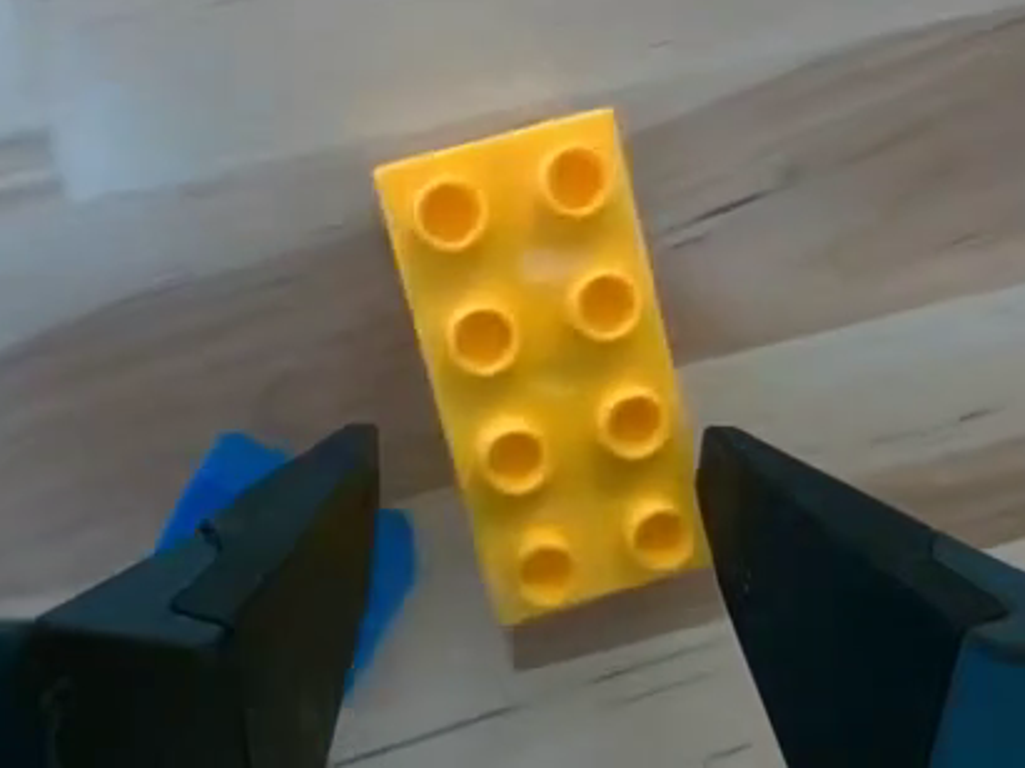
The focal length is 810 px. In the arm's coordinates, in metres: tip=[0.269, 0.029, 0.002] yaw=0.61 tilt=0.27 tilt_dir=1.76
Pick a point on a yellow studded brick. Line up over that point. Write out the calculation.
Yellow studded brick: at (542, 362)
Spot straight below the gripper: (553, 467)
Gap right in the image ≈ -0.003 m
Gap up in the image ≈ 0.015 m
Image right, in the arm's axes = (cos(yaw), sin(yaw)) = (cos(0.61), sin(0.61)) = (0.820, 0.573)
Image up, in the arm's axes = (-sin(yaw), cos(yaw)) = (-0.573, 0.820)
Move = gap right × image right + gap up × image up = -0.003 × (0.820, 0.573) + 0.015 × (-0.573, 0.820) = (-0.011, 0.011) m
Target = tip + move = (0.269, 0.029) + (-0.011, 0.011) = (0.258, 0.040) m
Distance to move = √((-0.011)² + 0.011²) = 0.016 m
Already lined up (within 0.02 m)? 0.016 < 0.02, so yes
